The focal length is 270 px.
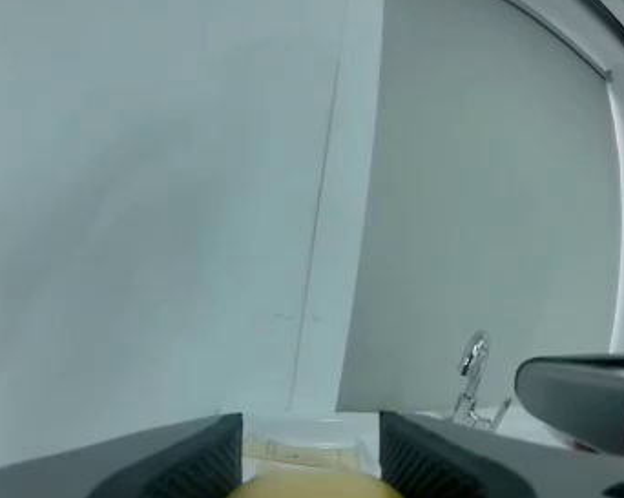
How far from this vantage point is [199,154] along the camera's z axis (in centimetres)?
49.2

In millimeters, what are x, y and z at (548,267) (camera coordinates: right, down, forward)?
(875, 45, 835)

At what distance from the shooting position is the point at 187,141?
0.490 meters

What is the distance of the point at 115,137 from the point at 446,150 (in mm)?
840

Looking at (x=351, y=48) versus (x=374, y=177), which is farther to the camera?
(x=374, y=177)

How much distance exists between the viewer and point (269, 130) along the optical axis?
520 mm

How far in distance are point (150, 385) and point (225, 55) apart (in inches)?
26.89

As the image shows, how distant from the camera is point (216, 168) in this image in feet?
1.625

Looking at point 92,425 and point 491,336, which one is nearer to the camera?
point 92,425

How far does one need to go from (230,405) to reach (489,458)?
1.695 feet

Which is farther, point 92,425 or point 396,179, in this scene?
point 396,179

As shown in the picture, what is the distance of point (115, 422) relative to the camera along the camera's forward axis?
411 mm

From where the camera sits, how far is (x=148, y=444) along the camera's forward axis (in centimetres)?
5.5

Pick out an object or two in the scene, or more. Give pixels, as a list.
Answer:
- clear dish [309,451]

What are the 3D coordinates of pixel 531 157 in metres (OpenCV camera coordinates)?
(0.804, -0.358, 0.847)

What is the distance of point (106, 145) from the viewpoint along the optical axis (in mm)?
461

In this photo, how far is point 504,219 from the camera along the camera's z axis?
0.799 metres

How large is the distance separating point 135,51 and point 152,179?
0.319m
